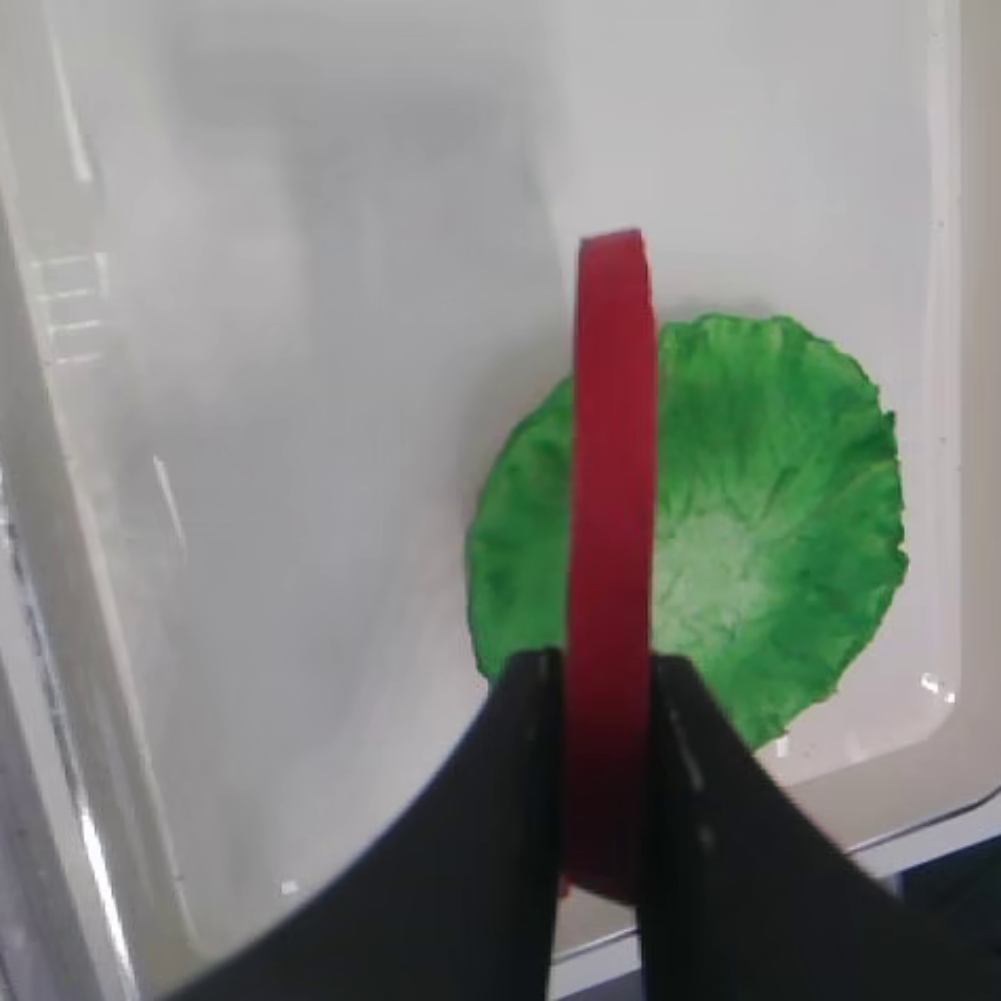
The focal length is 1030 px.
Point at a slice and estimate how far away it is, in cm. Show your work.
Pixel: (613, 465)
Edge pixels: (600, 892), (621, 232)
Size in pixels = √((621 − 600)² + (892 − 232)²) = 660 px
Actual size ≈ 6.7 cm
Depth = focal length × actual size / size in pixels = 1030 × 6.7 / 660 = 10.5 cm
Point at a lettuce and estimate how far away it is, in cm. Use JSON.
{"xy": [758, 526], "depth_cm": 26.2}
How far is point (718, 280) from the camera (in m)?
0.262
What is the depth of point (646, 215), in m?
0.252
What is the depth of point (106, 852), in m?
0.239
